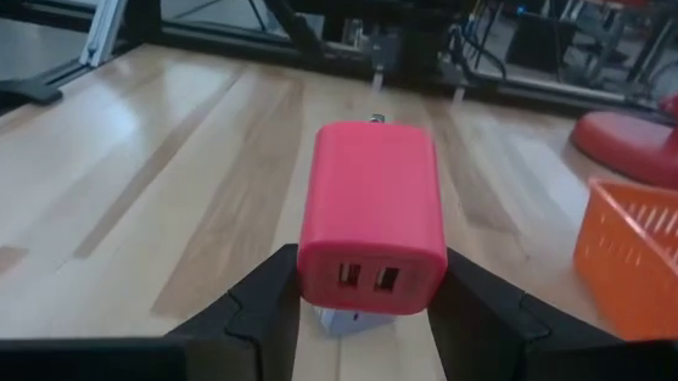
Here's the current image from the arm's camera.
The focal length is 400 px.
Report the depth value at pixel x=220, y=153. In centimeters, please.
30.5
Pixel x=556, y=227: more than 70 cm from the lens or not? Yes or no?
no
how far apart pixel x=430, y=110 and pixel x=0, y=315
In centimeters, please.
42.4
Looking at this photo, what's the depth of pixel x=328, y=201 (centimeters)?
8.8
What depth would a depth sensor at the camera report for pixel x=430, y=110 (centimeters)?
47.0
